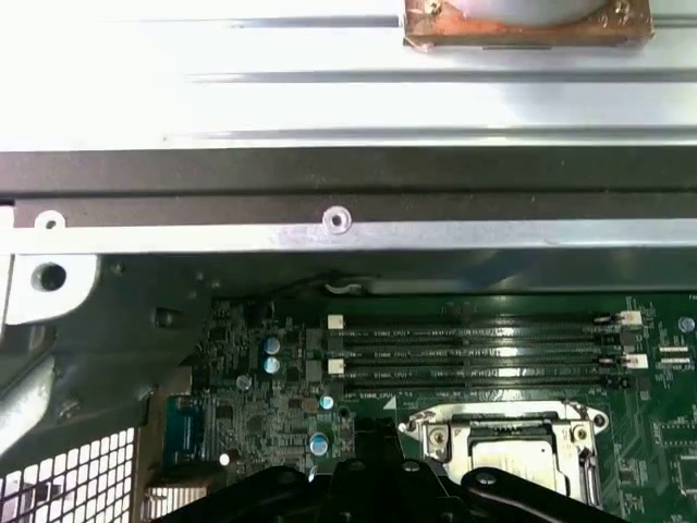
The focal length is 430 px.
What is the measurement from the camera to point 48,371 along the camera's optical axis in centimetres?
8.6

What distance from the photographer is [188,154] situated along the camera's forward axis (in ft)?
0.246

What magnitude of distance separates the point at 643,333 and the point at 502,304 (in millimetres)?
75

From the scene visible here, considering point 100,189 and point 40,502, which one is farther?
point 40,502

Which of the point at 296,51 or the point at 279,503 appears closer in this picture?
the point at 279,503

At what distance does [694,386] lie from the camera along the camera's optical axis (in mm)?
216

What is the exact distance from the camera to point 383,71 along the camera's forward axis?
0.268m

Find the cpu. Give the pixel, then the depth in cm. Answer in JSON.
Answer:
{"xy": [512, 463], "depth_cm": 20.0}

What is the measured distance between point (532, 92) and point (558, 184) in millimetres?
227

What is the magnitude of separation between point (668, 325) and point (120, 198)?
25.6 centimetres

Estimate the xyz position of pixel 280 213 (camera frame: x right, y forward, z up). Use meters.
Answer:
(-0.012, 0.075, 0.009)

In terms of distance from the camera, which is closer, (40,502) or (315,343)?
(40,502)

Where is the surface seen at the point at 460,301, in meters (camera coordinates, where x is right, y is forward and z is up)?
(0.057, 0.221, -0.018)

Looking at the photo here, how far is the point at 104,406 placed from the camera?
0.404 ft

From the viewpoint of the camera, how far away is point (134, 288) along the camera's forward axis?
0.375ft

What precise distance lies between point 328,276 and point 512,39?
0.665ft

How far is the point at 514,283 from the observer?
0.206 meters

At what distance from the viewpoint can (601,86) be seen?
0.268m
